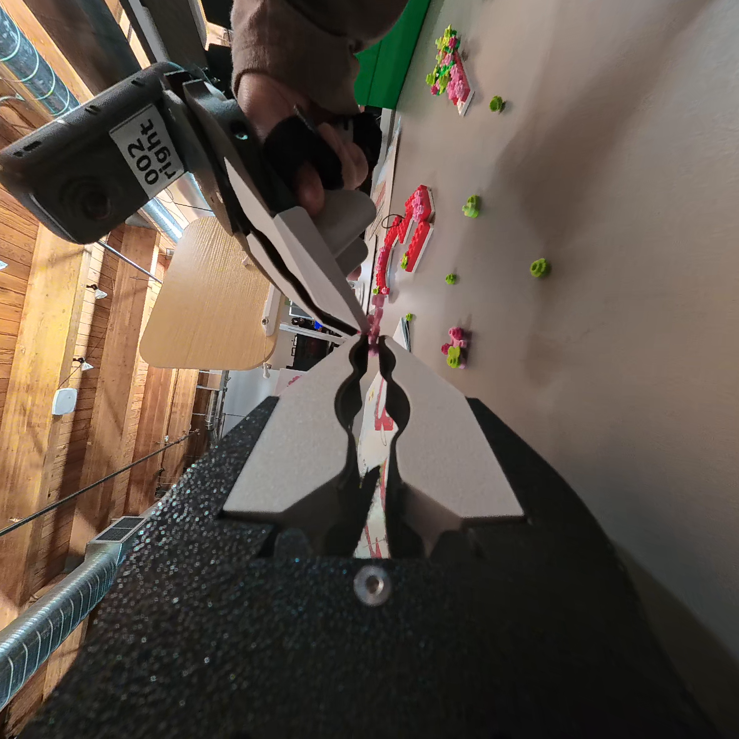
(1) Tell me how far it is between the surface at (142, 325) and the surface at (467, 154). [cm]
Solution: 499.1 centimetres
(2) Tell me how far it is between the surface at (426, 352) and the surface at (555, 186). [cm]
Solution: 13.7 centimetres
(3) Tell me how far it is between the surface at (5, 195) and the surface at (116, 376). [cm]
Solution: 215.8 centimetres
(4) Tell me how far into the scene the surface at (284, 284) sits, measured from the camera. [cm]
Solution: 18.2 centimetres
(5) For this image, determine the depth of the surface at (467, 154). [cm]
Solution: 22.6 centimetres
(6) I wonder if the surface at (116, 376) is further away from the camera than the surface at (5, 195). Return a boolean.
Solution: true
